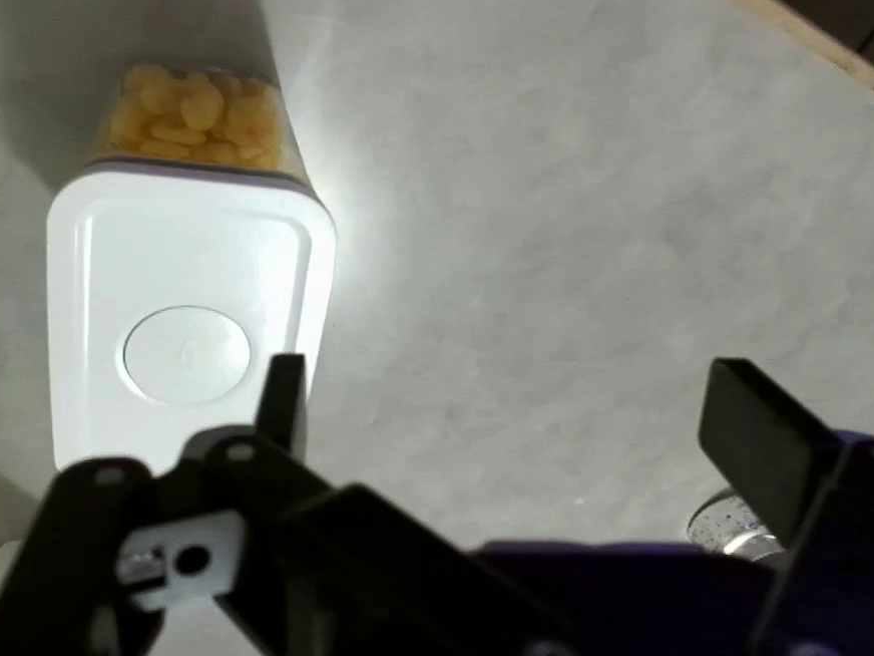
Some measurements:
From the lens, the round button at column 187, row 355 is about 29.5 centimetres away.
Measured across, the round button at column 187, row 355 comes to 4.9 centimetres.
